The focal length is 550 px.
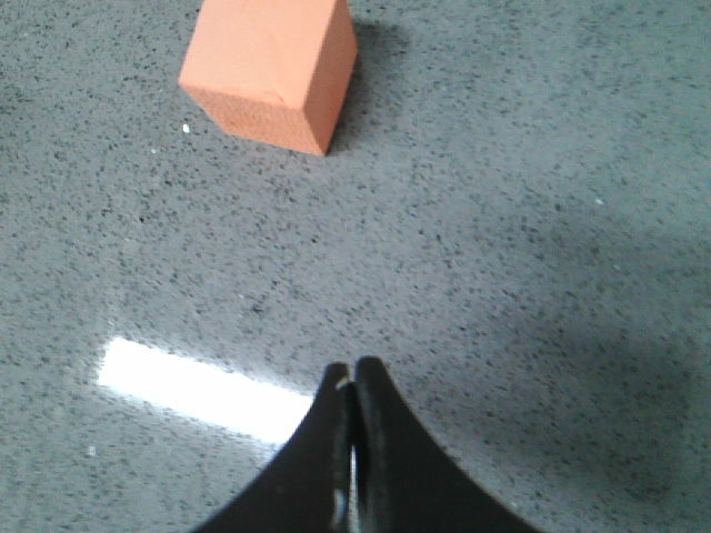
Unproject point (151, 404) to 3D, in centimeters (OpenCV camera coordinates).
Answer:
(-10.2, 7.7, 28.1)

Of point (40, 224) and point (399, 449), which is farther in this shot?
point (40, 224)

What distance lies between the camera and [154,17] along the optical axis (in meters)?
0.319

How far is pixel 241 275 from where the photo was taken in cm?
28.6

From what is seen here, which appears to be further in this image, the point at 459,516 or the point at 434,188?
the point at 434,188

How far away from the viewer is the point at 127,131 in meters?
0.309

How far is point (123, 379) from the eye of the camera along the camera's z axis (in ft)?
0.936

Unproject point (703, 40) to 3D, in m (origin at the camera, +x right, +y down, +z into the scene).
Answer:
(0.175, -0.106, 0.274)

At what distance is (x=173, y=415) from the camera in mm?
278

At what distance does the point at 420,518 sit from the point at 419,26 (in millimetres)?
281

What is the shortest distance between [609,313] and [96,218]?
269 mm

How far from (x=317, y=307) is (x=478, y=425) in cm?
9.6

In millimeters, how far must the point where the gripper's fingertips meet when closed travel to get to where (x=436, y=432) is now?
157

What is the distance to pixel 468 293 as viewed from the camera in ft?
0.883

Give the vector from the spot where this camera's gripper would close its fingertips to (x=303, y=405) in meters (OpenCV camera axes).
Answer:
(-0.027, 0.043, 0.154)

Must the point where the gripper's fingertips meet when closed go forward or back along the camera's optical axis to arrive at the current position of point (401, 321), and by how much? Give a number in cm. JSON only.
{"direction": "forward", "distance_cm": 15.5}

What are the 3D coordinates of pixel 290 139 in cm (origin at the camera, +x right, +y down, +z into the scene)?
(-3.1, -5.8, 27.5)

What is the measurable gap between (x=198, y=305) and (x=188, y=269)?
0.81 inches

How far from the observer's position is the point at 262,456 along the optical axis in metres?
0.269

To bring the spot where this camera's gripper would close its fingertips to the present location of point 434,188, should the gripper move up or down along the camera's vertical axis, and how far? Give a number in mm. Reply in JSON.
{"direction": "up", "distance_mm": 65}

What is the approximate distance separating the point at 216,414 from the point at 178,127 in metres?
0.157

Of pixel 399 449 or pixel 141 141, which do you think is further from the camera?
pixel 141 141

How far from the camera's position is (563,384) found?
0.840 feet

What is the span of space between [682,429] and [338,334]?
16.1cm

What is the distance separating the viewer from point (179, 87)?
0.309m

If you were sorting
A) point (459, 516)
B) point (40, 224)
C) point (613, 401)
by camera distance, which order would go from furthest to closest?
point (40, 224) > point (613, 401) > point (459, 516)

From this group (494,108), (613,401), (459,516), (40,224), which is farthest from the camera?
(40,224)
